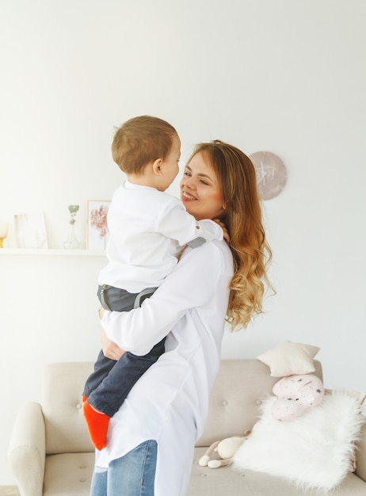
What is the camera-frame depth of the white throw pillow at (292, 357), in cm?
311.1
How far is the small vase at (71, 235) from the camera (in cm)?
330.7
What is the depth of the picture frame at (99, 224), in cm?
335.7
